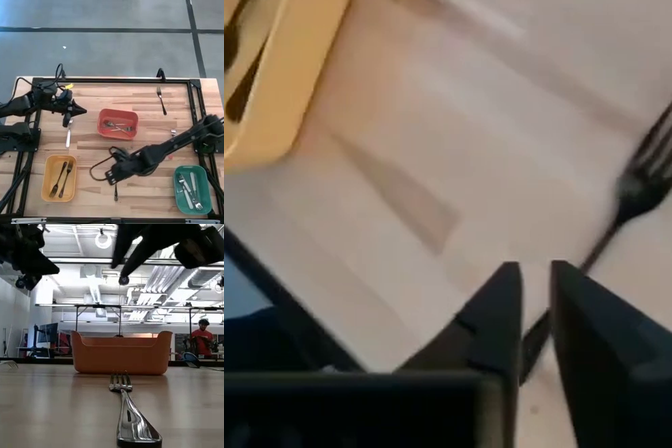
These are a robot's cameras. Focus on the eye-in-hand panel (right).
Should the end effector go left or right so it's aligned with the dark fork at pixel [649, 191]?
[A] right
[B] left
A
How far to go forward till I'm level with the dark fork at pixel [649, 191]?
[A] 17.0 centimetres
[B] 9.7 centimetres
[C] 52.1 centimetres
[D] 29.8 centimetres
B
